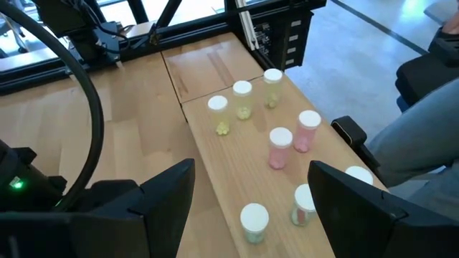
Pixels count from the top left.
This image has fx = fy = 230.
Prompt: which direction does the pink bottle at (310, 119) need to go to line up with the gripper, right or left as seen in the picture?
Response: Left

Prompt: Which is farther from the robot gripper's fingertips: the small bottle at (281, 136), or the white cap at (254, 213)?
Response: The small bottle

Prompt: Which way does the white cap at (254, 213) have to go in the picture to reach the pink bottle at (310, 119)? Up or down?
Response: Up

